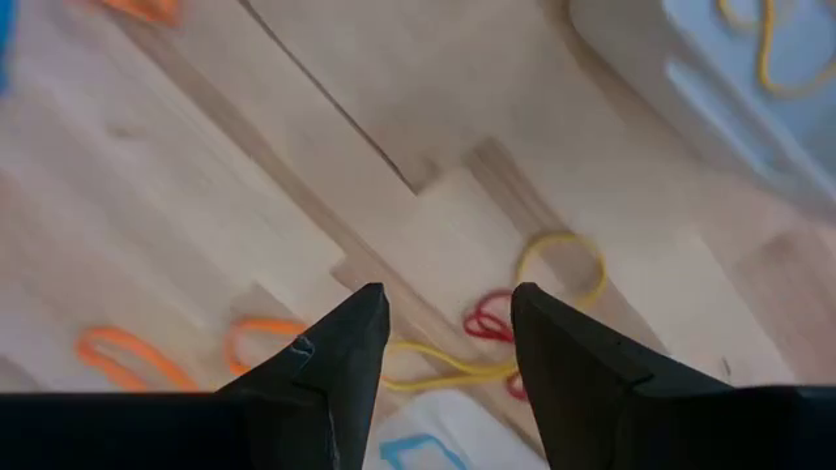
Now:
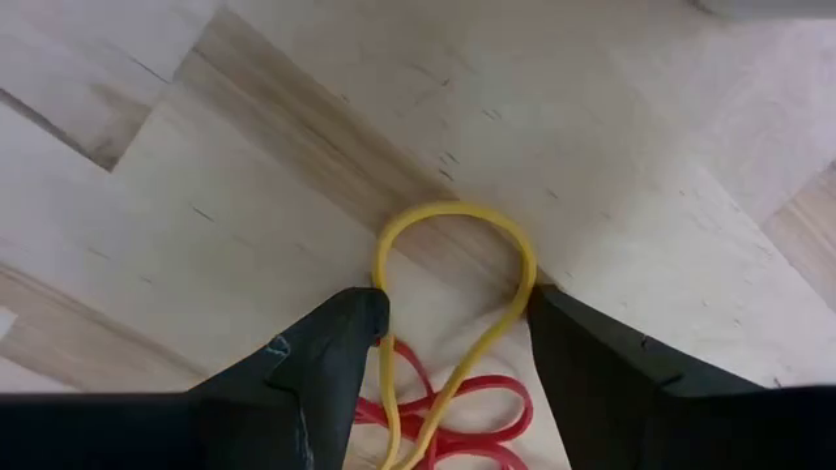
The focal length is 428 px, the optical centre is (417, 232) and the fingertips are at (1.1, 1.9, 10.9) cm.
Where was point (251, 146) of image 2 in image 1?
[486, 196]
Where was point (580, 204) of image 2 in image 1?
[634, 244]
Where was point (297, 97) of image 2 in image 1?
[512, 175]
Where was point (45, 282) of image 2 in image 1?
[367, 243]
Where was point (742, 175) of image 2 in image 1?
[718, 244]
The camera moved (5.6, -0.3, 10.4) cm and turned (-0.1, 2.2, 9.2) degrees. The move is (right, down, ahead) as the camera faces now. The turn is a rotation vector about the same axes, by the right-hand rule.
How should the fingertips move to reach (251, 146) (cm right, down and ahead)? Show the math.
In image 1: (486, 196)
Lens distortion: small
With the camera's turn undone = (486, 196) rotated by (0.1, -2.2, -9.2) degrees = (463, 186)
Disparity in x = 463 - 251 = 212 px
Pixels from centre = 463 - 417 = 46 px
Depth = (focal length * move right - pixels from centre * move ahead) / disparity = (428 * 5.6 - 46 * 10.4) / 212 = (2396.8 - 478.4) / 212 = 1918.4 / 212 = 9.0 cm
Right of the camera = (x - centre x) * depth / focal length = (251 - 417) * 9.0 / 428 = -3.5 cm
Down from the camera = (y - centre y) * depth / focal length = (146 - 232) * 9.0 / 428 = -1.8 cm
Offset = (right, down, depth) - fingertips = (-3.5, -1.8, 9.0) - (1.1, 1.9, 10.9) = (-4.6, -3.7, -1.9) cm
Would closing now pinch that exact spot? no
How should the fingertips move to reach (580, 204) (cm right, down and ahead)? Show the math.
In image 1: (634, 244)
Lens distortion: small, but the point shifts too little to triangulate reliably
Depth: about 10.1 cm
Right of the camera = (x - centre x) * depth / focal length = (580 - 417) * 10.1 / 428 = 3.8 cm
Down from the camera = (y - centre y) * depth / focal length = (204 - 232) * 10.1 / 428 = -0.7 cm
Offset = (right, down, depth) - fingertips = (3.8, -0.7, 10.1) - (1.1, 1.9, 10.9) = (2.7, -2.6, -0.8) cm
Would closing now pinch that exact spot? no
